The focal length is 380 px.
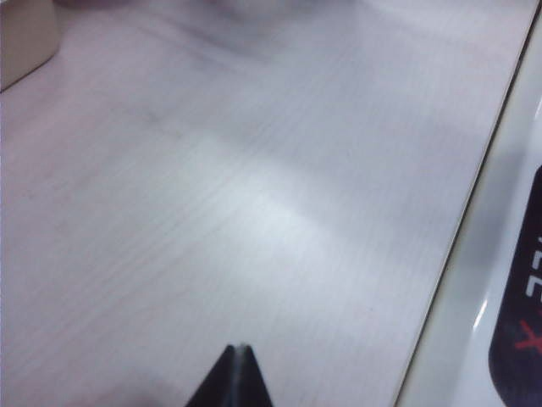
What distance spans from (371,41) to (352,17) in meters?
0.026

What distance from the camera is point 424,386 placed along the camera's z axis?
128 millimetres

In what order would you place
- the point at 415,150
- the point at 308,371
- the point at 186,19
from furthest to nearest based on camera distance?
1. the point at 186,19
2. the point at 415,150
3. the point at 308,371

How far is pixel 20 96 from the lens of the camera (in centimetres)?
20.0

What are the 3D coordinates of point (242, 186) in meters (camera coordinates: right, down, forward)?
(-0.016, -0.008, 0.171)

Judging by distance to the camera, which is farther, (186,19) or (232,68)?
(186,19)

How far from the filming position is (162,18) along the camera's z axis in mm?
240

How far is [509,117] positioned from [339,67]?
0.092m

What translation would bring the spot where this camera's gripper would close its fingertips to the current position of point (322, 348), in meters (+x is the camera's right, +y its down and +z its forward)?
(0.025, 0.012, 0.040)

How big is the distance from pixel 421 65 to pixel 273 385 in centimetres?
18.6

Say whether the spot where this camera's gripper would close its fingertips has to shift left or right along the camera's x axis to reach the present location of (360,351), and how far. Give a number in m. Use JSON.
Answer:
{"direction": "right", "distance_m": 0.038}

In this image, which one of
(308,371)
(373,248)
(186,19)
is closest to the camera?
(308,371)

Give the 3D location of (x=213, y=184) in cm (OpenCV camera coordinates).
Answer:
(-2.9, -0.9, 17.2)

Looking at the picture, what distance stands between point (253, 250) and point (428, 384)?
77 mm

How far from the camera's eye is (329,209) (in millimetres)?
166

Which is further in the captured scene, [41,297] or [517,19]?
[517,19]

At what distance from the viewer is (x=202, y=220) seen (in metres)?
0.162

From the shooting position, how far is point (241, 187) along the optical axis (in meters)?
0.171

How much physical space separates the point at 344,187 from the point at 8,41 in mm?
181

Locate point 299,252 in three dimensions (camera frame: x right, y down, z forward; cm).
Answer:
(0.9, 1.9, 15.4)

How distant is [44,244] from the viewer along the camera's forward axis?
0.505ft

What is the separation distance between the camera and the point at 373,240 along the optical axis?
158mm

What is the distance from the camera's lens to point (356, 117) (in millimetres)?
196

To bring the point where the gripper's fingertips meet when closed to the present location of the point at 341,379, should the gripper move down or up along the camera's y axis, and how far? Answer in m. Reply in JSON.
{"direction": "down", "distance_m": 0.021}

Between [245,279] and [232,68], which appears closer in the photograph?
[245,279]

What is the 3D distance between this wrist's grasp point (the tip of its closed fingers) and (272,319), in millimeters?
45

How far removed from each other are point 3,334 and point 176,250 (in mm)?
65
